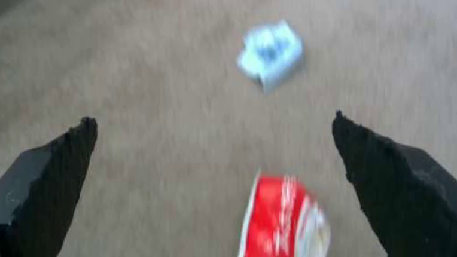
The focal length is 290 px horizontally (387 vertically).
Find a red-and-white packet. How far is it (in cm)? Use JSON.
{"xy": [285, 237], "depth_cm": 31.1}
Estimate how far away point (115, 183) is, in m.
0.422
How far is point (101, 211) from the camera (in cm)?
40.3
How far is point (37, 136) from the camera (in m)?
0.495
